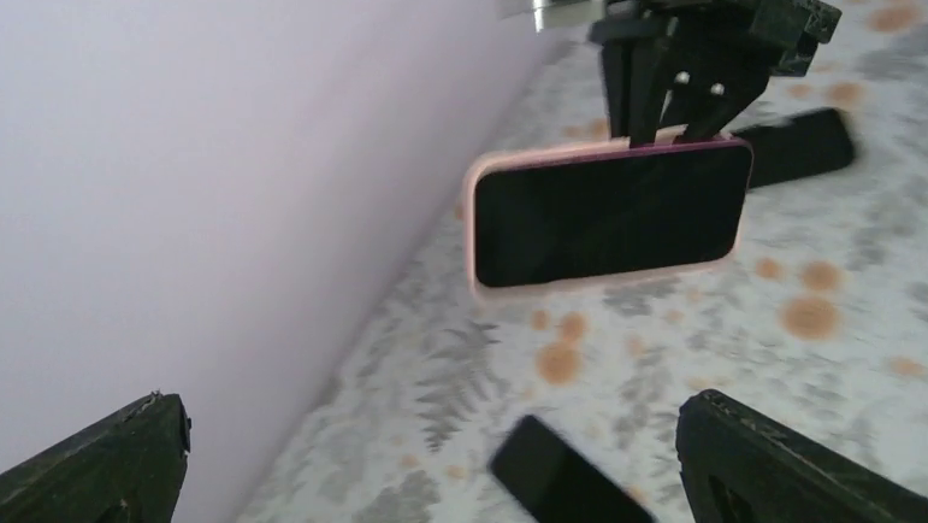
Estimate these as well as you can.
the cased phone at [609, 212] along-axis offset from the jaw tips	16.9 cm
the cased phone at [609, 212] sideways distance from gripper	right by 9.0 cm
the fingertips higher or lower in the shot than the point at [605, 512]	higher
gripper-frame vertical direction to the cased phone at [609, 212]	down
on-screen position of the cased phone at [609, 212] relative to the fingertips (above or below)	above
